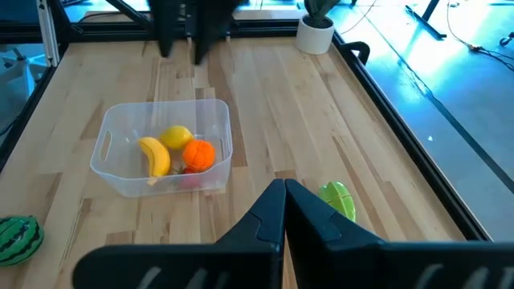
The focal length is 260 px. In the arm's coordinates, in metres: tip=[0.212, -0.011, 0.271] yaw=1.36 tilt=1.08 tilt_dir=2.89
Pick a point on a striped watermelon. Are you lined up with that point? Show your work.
Striped watermelon: pixel (22, 235)
Going straight down, the gripper lands: below the image
Error right in the image ≈ -0.283 m
Error up in the image ≈ 0.066 m
Image right, in the arm's axes = (cos(yaw), sin(yaw)) = (cos(1.36), sin(1.36)) = (0.209, 0.978)
Image up, in the arm's axes = (-sin(yaw), cos(yaw)) = (-0.978, 0.209)
Move = error right * image right + error up * image up = -0.283 * (0.209, 0.978) + 0.066 * (-0.978, 0.209) = (-0.124, -0.263) m
Goal = tip + move = (0.212, -0.011) + (-0.124, -0.263) = (0.088, -0.274) m
Distance to move = sqrt((-0.124)^2 + (-0.263)^2) = 0.291 m
Lined up (within 0.02 m)? 0.291 >= 0.02, so no
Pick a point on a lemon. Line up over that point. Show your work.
Lemon: pixel (177, 136)
Going straight down, the gripper lands: below the image
Error right in the image ≈ -0.137 m
Error up in the image ≈ 0.251 m
Image right, in the arm's axes = (cos(yaw), sin(yaw)) = (cos(1.36), sin(1.36)) = (0.209, 0.978)
Image up, in the arm's axes = (-sin(yaw), cos(yaw)) = (-0.978, 0.209)
Move = error right * image right + error up * image up = -0.137 * (0.209, 0.978) + 0.251 * (-0.978, 0.209) = (-0.274, -0.082) m
Goal = tip + move = (0.212, -0.011) + (-0.274, -0.082) = (-0.062, -0.093) m
Distance to move = sqrt((-0.274)^2 + (-0.082)^2) = 0.286 m
Already lined up (within 0.02 m)? 0.286 >= 0.02, so no
